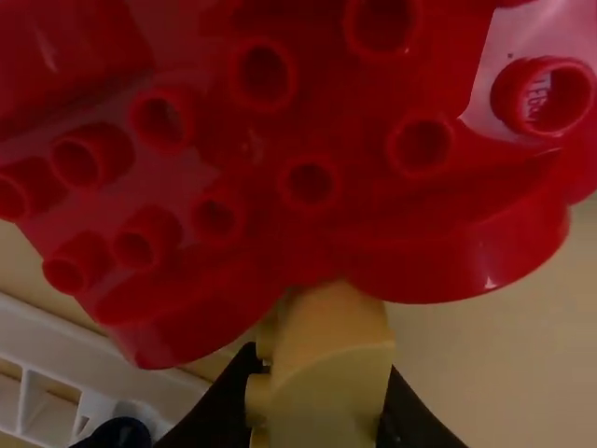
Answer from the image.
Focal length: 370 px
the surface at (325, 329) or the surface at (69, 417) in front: The surface at (325, 329).
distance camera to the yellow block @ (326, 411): 6.5 centimetres.
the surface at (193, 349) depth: 6.8 centimetres.
